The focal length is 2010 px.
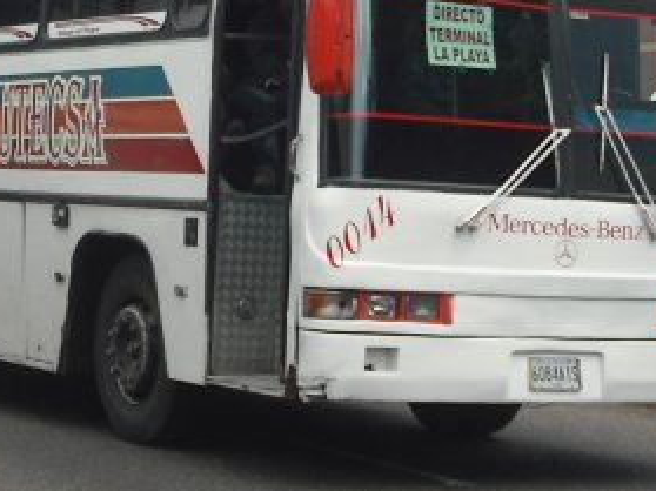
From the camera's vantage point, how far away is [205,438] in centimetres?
1170

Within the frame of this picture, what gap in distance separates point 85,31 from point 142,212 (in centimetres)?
139

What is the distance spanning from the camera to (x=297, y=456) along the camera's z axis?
11428mm

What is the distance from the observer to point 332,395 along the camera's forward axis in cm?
972

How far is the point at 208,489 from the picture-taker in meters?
10.1

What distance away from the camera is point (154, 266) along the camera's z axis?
1119cm

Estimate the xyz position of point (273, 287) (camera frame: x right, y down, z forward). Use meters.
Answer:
(-0.29, 0.22, 10.67)

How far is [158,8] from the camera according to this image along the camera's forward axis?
1136 cm

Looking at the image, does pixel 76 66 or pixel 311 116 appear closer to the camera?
pixel 311 116

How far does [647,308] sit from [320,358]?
1.87 m

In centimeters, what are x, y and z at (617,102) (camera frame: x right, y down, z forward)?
(150, -75, 1047)

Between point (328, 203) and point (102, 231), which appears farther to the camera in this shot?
point (102, 231)

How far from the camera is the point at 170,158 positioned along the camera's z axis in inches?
436

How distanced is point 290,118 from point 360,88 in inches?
18.3

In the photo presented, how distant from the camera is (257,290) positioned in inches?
421

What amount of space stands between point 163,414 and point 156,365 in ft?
1.01

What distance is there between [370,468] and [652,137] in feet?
7.79

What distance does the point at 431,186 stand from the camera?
32.6 feet

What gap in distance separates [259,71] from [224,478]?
7.28 ft

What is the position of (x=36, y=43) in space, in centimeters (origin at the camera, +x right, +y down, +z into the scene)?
(-184, -128, 1261)

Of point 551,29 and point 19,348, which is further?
point 19,348
